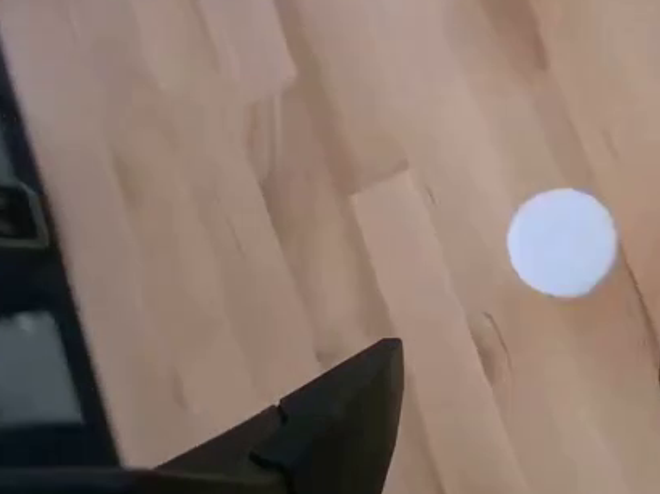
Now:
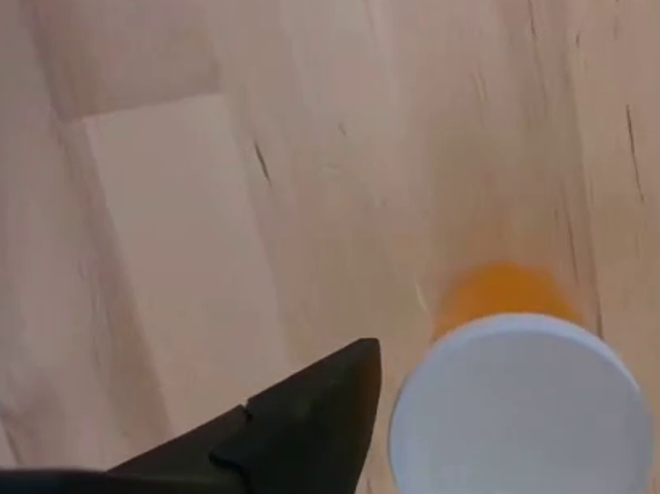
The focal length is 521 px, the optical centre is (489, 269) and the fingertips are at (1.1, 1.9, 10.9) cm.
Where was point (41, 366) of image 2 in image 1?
[333, 321]
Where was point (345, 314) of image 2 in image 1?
[480, 272]
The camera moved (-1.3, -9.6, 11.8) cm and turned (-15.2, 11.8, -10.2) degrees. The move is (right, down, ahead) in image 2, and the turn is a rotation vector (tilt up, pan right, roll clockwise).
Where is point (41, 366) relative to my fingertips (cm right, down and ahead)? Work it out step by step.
Match in image 1: (333, 321)
Lens distortion: small
Corrected for the turn = (333, 321) rotated by (15.2, -11.8, 10.2) degrees = (208, 138)
Shift in y = 138 - 366 = -228 px
Pixels from centre = 138 - 269 = -131 px
Depth = (focal length × move down - pixels from centre × move ahead) / shift = (521 × (-9.6) - (-131) × 11.8) / (-228) = (-5001.6 - (-1545.8)) / (-228) = -3455.8 / (-228) = 15.2 cm
Right of the camera ≈ -13.3 cm
Down from the camera ≈ 2.8 cm
Offset = (right, down, depth) - fingertips = (-13.3, 2.8, 15.2) - (1.1, 1.9, 10.9) = (-14.4, 0.9, 4.3) cm
Would closing now pinch that exact spot? no
